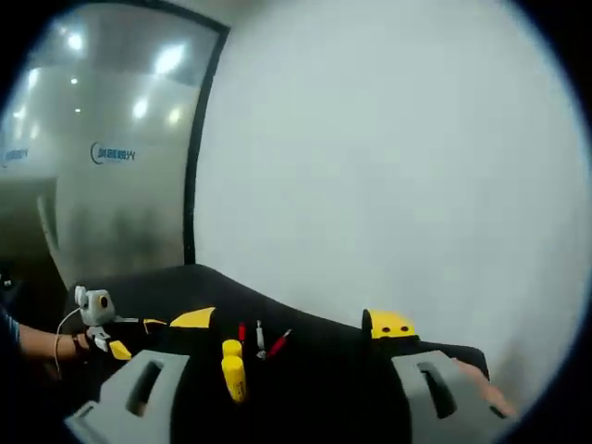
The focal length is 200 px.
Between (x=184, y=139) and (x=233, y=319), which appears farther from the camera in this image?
(x=184, y=139)

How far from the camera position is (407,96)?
352 mm

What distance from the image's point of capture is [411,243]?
0.38 meters

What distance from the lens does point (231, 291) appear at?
633mm

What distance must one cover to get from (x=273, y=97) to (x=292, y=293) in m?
0.66

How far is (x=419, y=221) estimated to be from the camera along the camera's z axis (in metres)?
0.37

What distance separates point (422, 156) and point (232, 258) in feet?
2.33

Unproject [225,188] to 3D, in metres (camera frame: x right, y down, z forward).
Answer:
(-0.275, -0.131, 0.740)

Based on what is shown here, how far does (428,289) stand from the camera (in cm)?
35.6

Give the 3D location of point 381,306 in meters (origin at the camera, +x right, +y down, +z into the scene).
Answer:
(0.219, 0.215, 0.424)

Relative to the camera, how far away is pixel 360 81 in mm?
416

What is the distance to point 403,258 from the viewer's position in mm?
394

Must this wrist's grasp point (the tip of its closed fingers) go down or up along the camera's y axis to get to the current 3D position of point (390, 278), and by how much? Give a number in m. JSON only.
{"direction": "down", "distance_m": 0.082}

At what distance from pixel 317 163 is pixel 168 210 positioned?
0.75 metres

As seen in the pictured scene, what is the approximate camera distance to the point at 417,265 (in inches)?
14.74

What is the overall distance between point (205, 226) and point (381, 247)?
0.74 metres

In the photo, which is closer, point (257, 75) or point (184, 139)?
point (257, 75)

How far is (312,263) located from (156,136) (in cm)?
89.3

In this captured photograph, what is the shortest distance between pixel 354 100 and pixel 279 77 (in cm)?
32.0

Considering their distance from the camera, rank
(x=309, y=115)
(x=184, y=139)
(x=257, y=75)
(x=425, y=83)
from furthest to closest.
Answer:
(x=184, y=139) → (x=257, y=75) → (x=309, y=115) → (x=425, y=83)

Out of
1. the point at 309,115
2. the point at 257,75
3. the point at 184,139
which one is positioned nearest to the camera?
the point at 309,115

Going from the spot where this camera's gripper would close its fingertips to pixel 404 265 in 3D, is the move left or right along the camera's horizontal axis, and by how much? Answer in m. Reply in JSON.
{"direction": "right", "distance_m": 0.242}

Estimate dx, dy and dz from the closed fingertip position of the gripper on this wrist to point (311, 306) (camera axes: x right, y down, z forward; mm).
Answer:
(39, 198, 414)

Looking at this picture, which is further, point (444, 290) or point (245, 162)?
point (245, 162)

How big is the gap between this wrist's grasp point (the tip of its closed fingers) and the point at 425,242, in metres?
0.36

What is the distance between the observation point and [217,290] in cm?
62.6

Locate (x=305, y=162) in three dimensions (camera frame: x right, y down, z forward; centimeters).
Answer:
(3.2, -16.4, 53.0)
